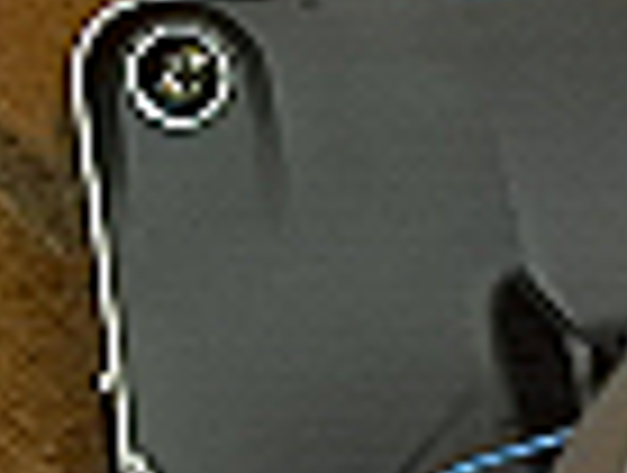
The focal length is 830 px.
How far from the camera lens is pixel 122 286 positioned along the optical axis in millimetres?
426

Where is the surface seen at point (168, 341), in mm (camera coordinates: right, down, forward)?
(-73, 53, 422)

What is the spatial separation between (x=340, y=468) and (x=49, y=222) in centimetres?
38.8

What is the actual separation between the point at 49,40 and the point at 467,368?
1.563 ft

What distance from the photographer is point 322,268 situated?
0.442 metres

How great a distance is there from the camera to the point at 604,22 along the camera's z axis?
1.779 ft

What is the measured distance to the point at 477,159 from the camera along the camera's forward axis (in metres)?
0.473

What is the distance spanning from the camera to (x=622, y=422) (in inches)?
4.57

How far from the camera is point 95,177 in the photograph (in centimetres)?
43.5

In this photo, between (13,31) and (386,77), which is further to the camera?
(13,31)

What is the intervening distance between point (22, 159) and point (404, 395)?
42.2 centimetres

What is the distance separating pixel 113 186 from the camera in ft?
1.426

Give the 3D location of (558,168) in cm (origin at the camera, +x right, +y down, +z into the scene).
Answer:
(15.3, -4.2, 50.4)

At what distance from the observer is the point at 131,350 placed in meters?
0.417

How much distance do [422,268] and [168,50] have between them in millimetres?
178

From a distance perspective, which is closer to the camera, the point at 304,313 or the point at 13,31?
the point at 304,313

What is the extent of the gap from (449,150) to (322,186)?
7.8cm

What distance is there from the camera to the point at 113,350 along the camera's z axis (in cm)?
41.9

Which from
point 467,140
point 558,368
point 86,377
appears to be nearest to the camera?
point 558,368

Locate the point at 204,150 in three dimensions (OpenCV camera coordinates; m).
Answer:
(-0.057, -0.045, 0.444)

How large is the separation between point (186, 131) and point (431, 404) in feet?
0.636

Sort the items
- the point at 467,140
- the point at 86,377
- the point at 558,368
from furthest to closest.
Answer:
the point at 86,377 > the point at 467,140 > the point at 558,368

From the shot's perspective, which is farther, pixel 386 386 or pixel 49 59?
pixel 49 59
